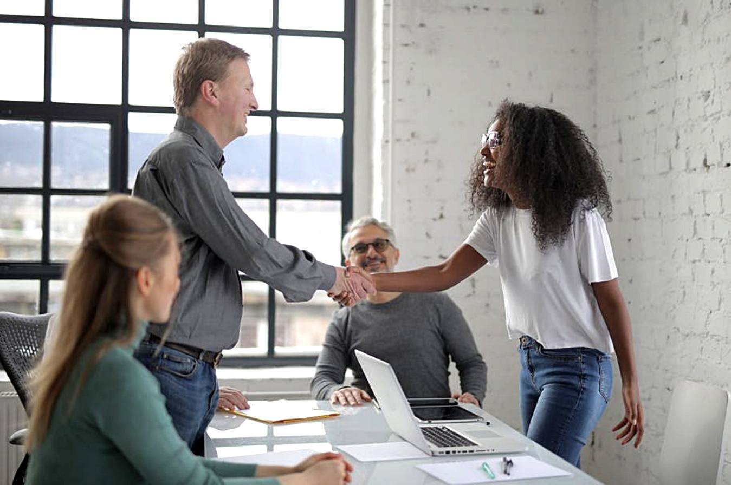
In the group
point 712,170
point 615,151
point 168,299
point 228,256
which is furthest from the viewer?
point 615,151

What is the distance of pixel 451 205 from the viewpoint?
4.20 metres

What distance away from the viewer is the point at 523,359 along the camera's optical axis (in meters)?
2.69

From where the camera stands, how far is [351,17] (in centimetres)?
451

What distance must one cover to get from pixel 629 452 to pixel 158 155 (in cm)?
266

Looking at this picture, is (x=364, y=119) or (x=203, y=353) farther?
(x=364, y=119)

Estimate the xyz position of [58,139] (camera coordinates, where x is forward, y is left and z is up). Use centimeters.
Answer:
(427, 150, 51)

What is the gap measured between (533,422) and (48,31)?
3.08 meters

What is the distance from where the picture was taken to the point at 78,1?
14.1 feet

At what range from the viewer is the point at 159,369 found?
2.26m

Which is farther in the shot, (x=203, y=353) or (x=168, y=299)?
(x=203, y=353)

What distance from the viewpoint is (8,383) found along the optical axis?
3938 millimetres

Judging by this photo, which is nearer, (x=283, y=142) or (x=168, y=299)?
(x=168, y=299)

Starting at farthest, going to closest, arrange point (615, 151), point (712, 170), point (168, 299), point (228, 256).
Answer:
point (615, 151) → point (712, 170) → point (228, 256) → point (168, 299)

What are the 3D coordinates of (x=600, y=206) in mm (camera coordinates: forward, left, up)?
(2656, -715, 110)

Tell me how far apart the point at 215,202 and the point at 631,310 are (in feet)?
7.62

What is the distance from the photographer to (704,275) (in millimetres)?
3379

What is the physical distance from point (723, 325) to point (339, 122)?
2.17 m

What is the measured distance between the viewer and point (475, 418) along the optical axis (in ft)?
8.51

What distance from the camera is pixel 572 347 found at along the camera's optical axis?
2.50m

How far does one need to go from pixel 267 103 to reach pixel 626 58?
1.76 meters

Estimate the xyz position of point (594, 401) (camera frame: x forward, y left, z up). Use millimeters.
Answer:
(2480, -651, -454)

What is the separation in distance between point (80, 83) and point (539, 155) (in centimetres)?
260
